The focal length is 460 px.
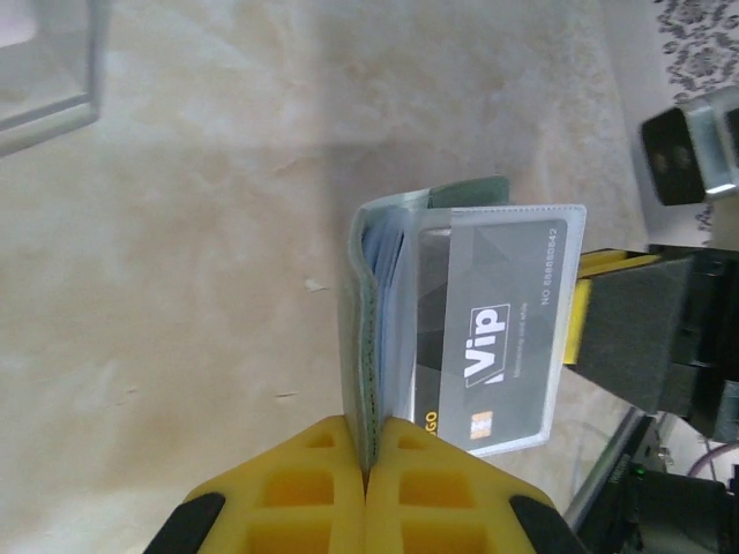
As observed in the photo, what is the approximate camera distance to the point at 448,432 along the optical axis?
158 mm

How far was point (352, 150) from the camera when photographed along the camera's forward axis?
0.657ft

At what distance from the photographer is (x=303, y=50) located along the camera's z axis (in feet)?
0.613

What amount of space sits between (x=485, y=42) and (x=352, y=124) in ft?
0.514

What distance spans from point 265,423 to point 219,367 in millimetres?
26

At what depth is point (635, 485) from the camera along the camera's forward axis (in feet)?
1.146

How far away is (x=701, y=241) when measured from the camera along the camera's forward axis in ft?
1.786

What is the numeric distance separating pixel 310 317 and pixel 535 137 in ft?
0.823

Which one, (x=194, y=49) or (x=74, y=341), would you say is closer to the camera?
(x=74, y=341)

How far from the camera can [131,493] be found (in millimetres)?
124

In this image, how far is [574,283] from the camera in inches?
6.12

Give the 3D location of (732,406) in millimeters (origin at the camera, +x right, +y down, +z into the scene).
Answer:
(131, 45, 159)

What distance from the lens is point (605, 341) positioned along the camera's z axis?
16.6 cm

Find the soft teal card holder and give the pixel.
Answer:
(381,311)

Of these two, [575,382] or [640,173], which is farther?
[640,173]

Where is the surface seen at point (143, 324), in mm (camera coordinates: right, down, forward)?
(-63, 13, 131)

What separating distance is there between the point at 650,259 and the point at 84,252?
195 millimetres
